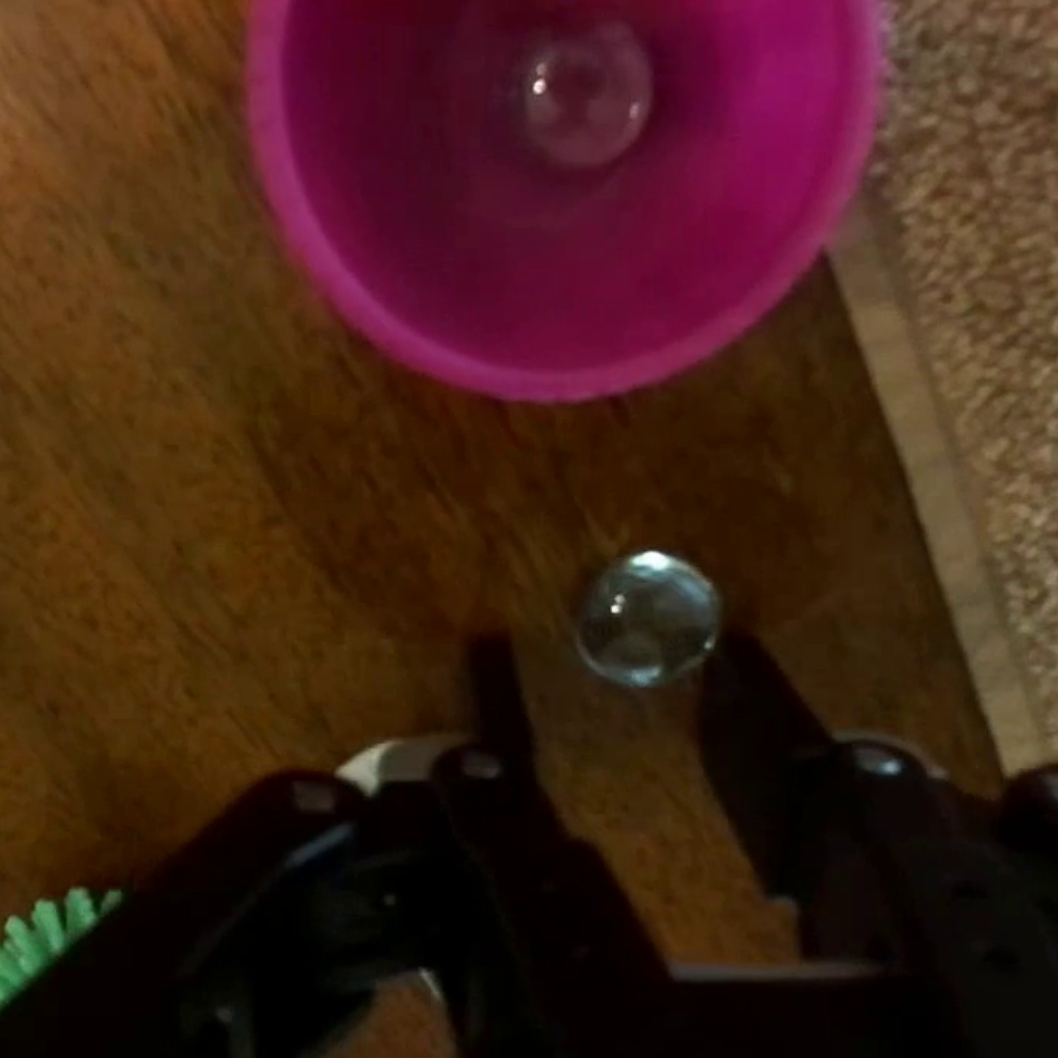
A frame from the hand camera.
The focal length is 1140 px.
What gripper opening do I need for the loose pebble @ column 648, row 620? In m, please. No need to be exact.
The true width of the loose pebble @ column 648, row 620 is 0.02 meters.

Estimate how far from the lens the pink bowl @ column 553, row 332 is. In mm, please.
From where the picture was taken, the pink bowl @ column 553, row 332 is about 128 millimeters away.

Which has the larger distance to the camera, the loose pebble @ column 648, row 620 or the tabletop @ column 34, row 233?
When the loose pebble @ column 648, row 620 and the tabletop @ column 34, row 233 are compared by camera distance, the farther is the loose pebble.

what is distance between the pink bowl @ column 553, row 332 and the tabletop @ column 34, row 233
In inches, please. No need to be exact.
Straight-line distance, the pink bowl @ column 553, row 332 to the tabletop @ column 34, row 233: 3 inches.

